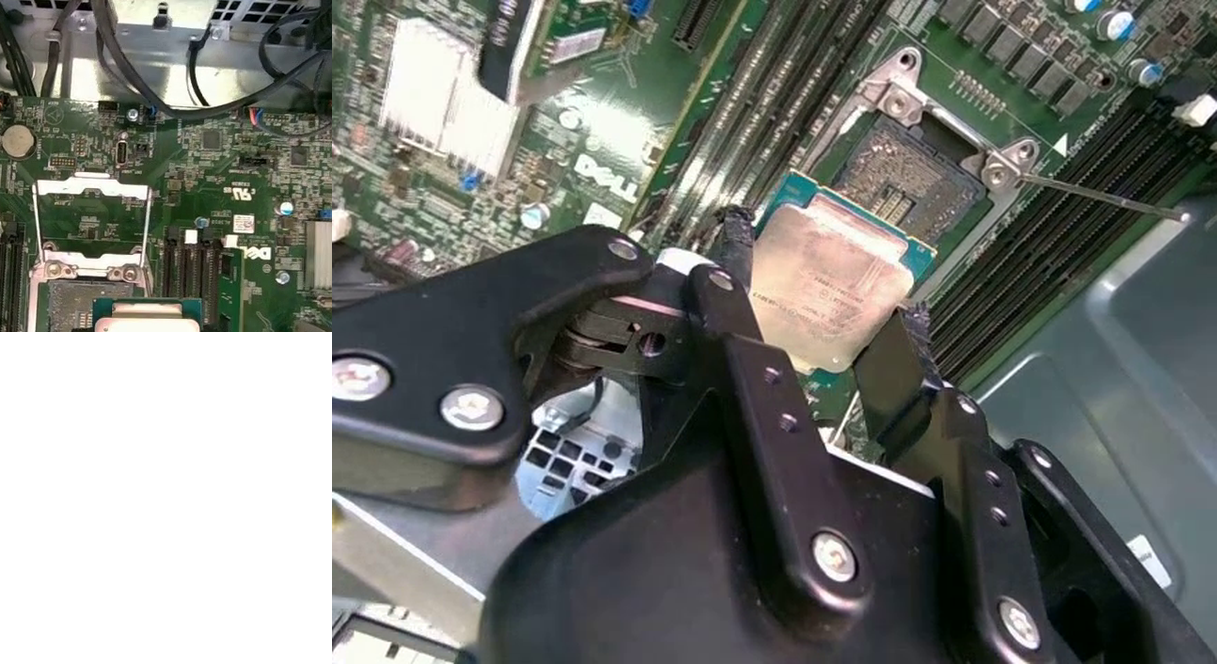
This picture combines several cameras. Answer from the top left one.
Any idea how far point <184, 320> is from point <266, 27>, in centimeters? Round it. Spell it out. twenty-one centimetres
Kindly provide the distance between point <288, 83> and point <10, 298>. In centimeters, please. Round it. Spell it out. twenty-two centimetres
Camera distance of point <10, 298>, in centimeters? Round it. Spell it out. twenty-one centimetres
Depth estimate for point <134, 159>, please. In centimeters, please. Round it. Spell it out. twenty-four centimetres
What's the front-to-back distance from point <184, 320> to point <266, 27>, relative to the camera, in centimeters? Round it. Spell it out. thirteen centimetres
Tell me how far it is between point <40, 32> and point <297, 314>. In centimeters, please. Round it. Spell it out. twenty-six centimetres
